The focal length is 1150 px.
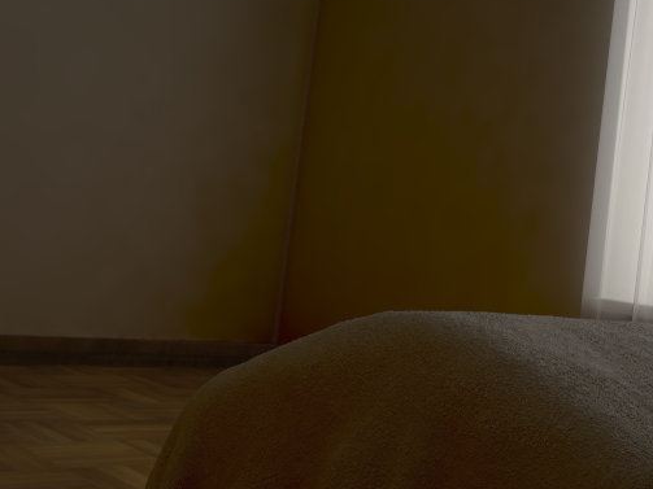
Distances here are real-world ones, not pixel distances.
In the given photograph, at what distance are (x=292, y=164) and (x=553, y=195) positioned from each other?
1.46 meters

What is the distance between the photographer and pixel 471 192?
157 inches

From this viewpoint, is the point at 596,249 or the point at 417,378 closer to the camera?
the point at 417,378

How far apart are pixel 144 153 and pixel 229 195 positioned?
41cm

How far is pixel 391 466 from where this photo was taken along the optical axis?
49.1 inches

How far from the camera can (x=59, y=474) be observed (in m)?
2.61

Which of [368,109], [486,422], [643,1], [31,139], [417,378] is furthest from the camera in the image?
[368,109]

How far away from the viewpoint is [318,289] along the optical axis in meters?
4.64

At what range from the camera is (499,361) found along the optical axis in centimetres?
119

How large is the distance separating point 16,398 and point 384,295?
141 cm

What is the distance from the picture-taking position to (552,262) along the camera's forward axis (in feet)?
12.0

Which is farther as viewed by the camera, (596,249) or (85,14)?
(85,14)

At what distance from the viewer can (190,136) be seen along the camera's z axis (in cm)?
453

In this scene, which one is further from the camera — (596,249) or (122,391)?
(122,391)

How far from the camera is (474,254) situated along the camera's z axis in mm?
3949

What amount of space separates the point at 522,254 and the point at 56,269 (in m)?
1.68

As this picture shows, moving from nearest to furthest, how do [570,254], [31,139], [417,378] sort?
[417,378]
[570,254]
[31,139]

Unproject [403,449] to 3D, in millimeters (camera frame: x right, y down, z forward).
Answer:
(82, 216, 1239)

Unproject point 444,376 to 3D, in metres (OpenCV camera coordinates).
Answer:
(0.12, 0.14, 1.22)

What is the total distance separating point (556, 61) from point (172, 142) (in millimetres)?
1569

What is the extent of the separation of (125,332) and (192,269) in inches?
14.0

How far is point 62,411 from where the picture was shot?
11.0ft

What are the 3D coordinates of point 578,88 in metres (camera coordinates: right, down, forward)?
(0.81, -0.50, 3.63)
